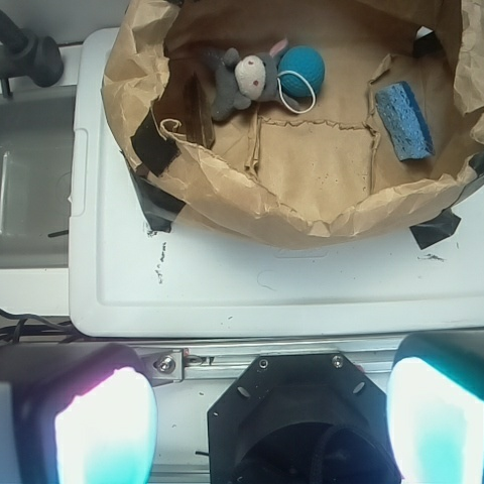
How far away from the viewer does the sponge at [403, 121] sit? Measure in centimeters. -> 27.2 centimeters.
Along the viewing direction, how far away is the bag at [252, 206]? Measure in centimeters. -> 16.8 centimeters.
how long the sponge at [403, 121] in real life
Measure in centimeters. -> 6.7 centimeters.
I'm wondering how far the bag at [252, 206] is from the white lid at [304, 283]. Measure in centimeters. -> 13.8 centimeters.
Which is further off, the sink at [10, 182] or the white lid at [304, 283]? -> The sink.
